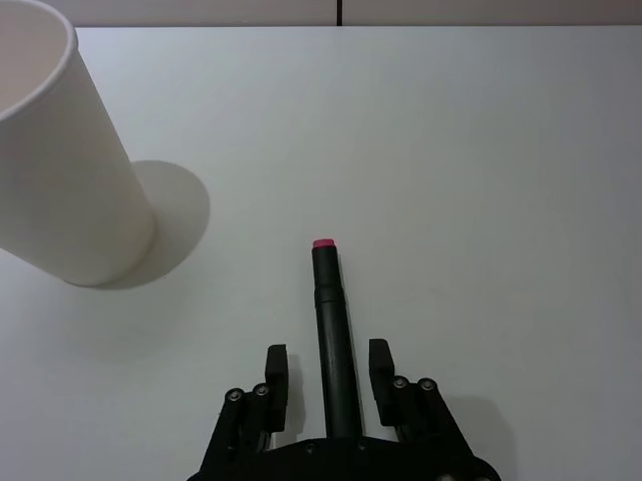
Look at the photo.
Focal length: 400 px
Q: How far is it from the red-tipped marker at (326,291) over to pixel (539,109) (centimeters)? Format: JSON
A: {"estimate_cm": 22.1}
Q: Ranking the red-tipped marker at (326,291) and pixel (291,172) by distance from the camera, which comes out farther? Format: JSON
A: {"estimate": "pixel (291,172)"}
Q: Estimate depth: pixel (551,224). (in centimeters) Format: JSON
A: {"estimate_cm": 24.9}
